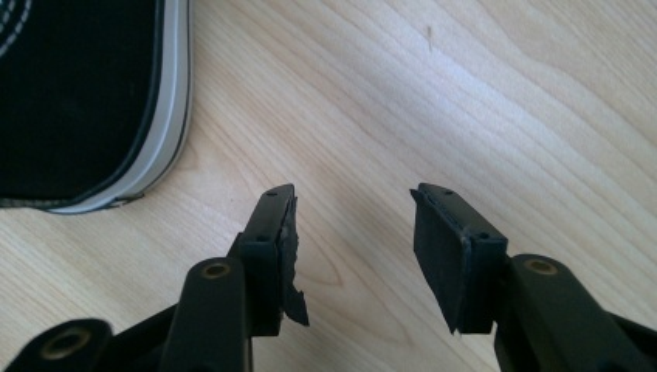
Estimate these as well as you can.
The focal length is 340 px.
> Tell me how far into the scene pixel (240, 347) sits, measured from the camera. [inches]
1.9 in
> What is the depth value of pixel (626, 191) in inches?
5.6 in
> Quick one: depth of pixel (360, 253) in inches?
5.5 in
> In three-dimensional space, how far apart are pixel (504, 174) and pixel (626, 191) in inches?
2.1 in
> what is distance of pixel (504, 174) to the camera
[inches]
5.5 in
> Depth estimate for pixel (234, 134), please. [inches]
5.4 in
> What's the camera depth reading for pixel (479, 149) in inches?
5.5 in
> How far does the camera sit from pixel (526, 174) in inches?
5.5 in
